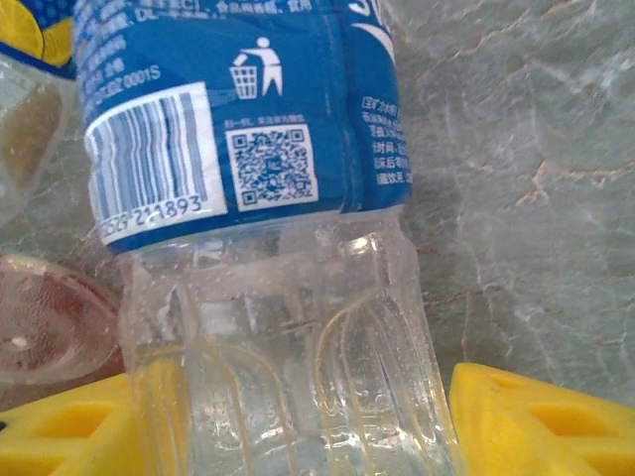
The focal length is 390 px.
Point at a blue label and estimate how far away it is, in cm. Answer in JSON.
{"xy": [234, 113], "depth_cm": 6.0}
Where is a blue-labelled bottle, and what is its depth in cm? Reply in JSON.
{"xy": [252, 178], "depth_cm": 6.1}
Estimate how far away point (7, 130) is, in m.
0.140
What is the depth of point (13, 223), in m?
0.141
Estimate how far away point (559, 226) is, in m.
0.104
